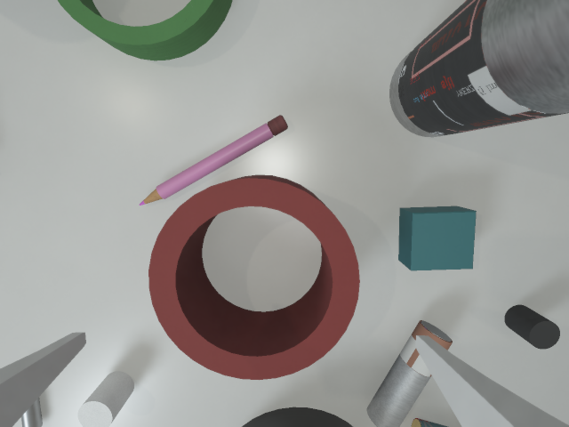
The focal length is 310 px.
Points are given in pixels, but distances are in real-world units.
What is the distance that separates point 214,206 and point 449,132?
12.2 centimetres

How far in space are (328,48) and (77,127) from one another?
0.510ft

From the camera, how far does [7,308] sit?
0.204 meters

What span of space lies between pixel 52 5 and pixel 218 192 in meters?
0.151

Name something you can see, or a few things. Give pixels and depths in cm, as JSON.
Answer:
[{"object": "cap", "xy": [106, 400], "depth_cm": 18.7}, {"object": "battery", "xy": [404, 380], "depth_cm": 18.9}, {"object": "block", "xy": [436, 237], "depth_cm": 17.3}, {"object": "cylinder", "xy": [532, 326], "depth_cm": 18.1}, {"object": "pen", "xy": [218, 159], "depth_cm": 17.9}, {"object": "bottle", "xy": [485, 68], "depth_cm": 9.8}]

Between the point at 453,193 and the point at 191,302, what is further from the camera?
the point at 453,193

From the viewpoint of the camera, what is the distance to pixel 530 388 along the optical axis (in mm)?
210

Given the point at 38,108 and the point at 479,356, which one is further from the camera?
the point at 479,356

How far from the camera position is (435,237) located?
173 millimetres

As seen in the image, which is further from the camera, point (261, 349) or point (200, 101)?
point (200, 101)

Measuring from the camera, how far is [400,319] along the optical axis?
0.667 feet

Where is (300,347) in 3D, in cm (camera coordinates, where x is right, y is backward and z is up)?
(0.8, -15.5, -6.7)

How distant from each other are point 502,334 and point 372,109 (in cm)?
16.9

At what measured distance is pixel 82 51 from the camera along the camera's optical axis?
179mm

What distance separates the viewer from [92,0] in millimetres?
175

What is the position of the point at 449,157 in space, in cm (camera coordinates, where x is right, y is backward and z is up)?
(9.9, -18.7, 3.4)

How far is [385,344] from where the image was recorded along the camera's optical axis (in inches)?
8.11

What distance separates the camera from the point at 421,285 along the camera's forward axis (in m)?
0.199
